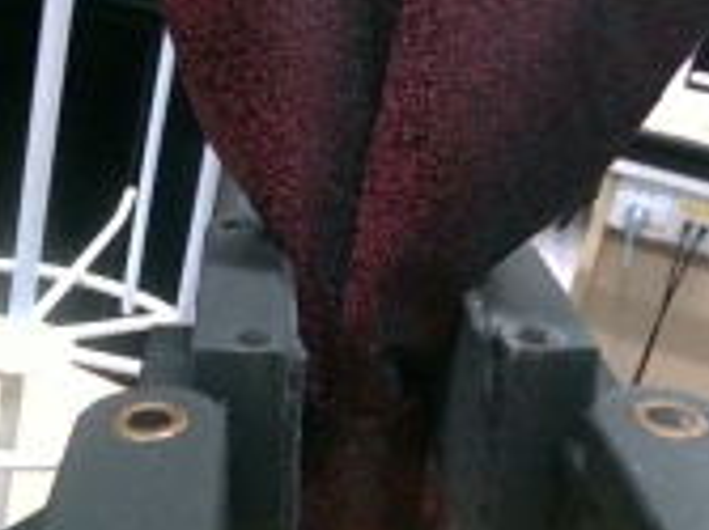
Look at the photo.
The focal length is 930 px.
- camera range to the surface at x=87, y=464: 6.5 cm
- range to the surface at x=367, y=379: 8.9 cm
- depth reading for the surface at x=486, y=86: 8.1 cm
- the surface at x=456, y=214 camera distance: 8.4 cm
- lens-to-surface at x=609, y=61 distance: 8.1 cm
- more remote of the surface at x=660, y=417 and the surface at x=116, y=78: the surface at x=116, y=78
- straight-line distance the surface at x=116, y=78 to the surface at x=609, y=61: 147.0 cm
